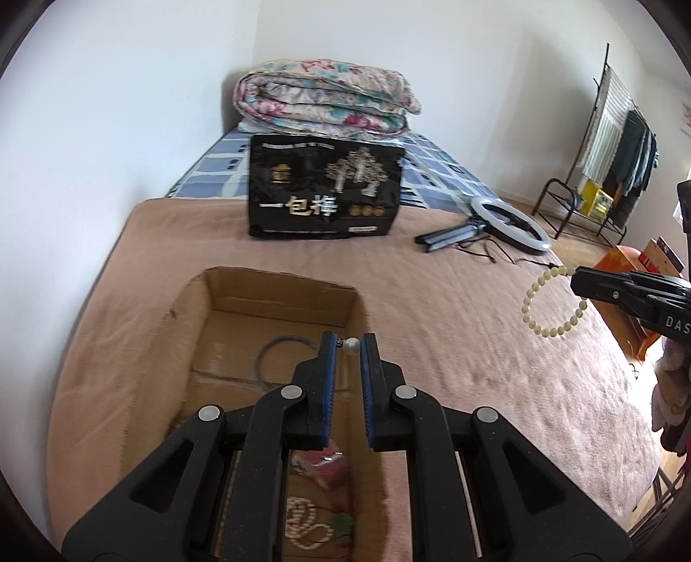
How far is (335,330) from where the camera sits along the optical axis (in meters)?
0.286

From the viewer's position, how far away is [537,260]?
50.9 centimetres

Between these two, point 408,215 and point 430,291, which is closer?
point 430,291

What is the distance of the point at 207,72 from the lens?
561mm

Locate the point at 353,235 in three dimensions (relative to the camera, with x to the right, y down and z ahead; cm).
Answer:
(1.2, -6.0, 43.1)

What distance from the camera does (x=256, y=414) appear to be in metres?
0.067

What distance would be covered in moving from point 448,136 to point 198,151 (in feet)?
4.833

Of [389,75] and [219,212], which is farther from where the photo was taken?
[389,75]

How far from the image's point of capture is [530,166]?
1658 mm

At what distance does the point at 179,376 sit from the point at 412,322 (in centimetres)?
26.7

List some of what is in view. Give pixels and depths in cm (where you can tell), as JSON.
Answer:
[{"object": "pale bead bracelet", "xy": [549, 303]}, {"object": "tiny pearl", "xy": [351, 345], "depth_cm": 12.1}]

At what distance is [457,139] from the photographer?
1.500 meters

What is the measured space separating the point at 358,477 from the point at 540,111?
2.311m

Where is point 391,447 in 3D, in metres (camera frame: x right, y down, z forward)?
(0.014, 0.052, 0.066)

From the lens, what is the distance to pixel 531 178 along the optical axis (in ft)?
5.704

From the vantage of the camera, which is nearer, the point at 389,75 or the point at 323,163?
the point at 323,163

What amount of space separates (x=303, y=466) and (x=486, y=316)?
31.1 centimetres

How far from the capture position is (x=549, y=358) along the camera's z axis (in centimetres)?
29.8
